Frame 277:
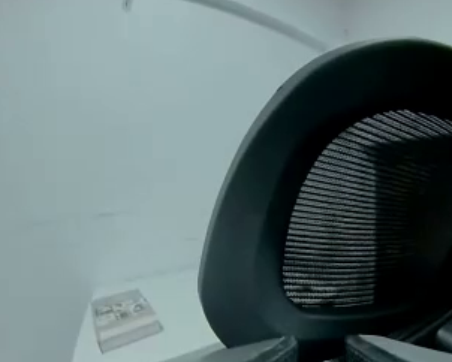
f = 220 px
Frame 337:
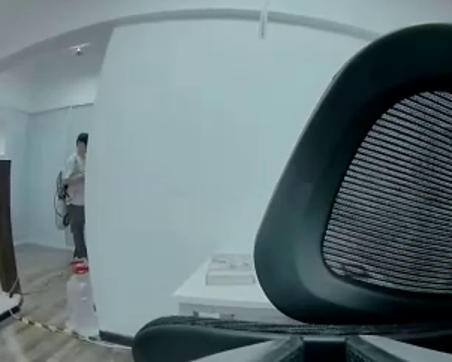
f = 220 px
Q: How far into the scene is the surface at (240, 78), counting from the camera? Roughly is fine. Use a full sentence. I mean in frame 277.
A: The range from the camera to the surface at (240, 78) is 1.2 metres.
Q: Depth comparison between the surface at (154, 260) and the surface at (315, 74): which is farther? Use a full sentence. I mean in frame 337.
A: Seen from the camera, of the surface at (154, 260) and the surface at (315, 74) the further one is the surface at (154, 260).
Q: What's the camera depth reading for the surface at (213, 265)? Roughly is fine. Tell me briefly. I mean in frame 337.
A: The surface at (213, 265) sits 0.9 metres from the camera.
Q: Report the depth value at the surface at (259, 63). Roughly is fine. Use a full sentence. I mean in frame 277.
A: From where the picture was taken, the surface at (259, 63) is about 1.3 metres away.
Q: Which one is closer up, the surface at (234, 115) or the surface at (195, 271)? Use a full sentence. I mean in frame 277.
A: Between the surface at (234, 115) and the surface at (195, 271), the lens is nearest to the surface at (195, 271).
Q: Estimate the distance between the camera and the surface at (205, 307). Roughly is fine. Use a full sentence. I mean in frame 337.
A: The z-distance from the camera to the surface at (205, 307) is 0.7 metres.
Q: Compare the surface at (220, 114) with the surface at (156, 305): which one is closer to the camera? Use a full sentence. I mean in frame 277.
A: In the depth comparison of the surface at (220, 114) and the surface at (156, 305), the closer one is the surface at (156, 305).
